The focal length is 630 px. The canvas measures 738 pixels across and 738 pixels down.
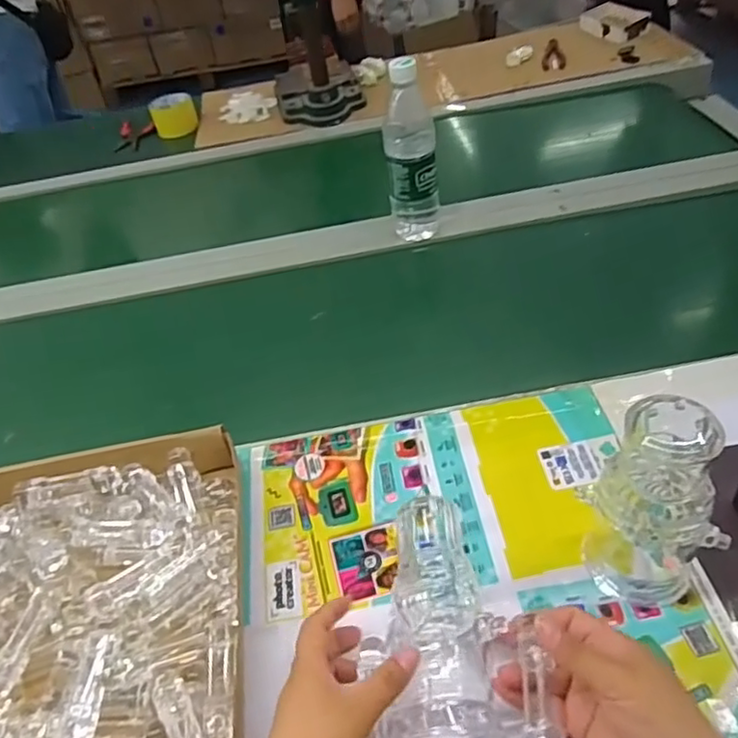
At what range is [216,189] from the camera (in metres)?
2.555

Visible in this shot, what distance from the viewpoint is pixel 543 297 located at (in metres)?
1.021

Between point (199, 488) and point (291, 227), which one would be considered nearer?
point (199, 488)

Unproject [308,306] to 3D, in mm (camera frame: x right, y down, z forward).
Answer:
(-94, -97, 967)

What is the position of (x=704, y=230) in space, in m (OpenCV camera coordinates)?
(0.546, -0.226, 1.018)

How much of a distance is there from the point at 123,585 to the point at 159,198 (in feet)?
7.915

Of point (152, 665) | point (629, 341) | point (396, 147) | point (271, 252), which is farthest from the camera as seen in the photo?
point (629, 341)

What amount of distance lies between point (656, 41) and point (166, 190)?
2012 millimetres

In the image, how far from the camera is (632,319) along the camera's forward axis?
118.6 centimetres

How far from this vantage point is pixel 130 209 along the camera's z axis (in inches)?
105.03

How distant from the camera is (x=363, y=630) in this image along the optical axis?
0.490m

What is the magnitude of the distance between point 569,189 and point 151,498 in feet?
2.244

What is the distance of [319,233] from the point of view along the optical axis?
0.941m

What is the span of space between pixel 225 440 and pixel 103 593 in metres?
0.159

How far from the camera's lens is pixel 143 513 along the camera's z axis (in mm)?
566

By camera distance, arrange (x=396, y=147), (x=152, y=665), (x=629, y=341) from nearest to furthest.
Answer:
1. (x=152, y=665)
2. (x=396, y=147)
3. (x=629, y=341)

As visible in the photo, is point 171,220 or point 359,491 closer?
point 359,491

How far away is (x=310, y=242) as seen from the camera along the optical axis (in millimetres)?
950

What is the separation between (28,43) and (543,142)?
70.98 inches

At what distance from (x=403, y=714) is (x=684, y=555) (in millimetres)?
232

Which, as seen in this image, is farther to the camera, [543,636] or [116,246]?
[116,246]

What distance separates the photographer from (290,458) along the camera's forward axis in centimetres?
61.3

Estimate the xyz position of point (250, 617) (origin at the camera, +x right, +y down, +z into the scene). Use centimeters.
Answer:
(-9.6, 20.0, 50.8)
